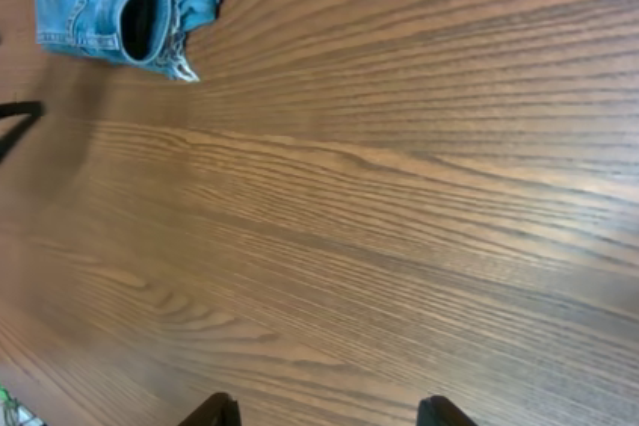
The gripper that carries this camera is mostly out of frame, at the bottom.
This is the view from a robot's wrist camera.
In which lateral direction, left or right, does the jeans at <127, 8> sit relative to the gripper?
left

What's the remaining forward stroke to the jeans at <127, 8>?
15.4 inches

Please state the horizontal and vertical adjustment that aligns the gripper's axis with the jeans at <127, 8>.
6.8 inches left, 3.1 inches up

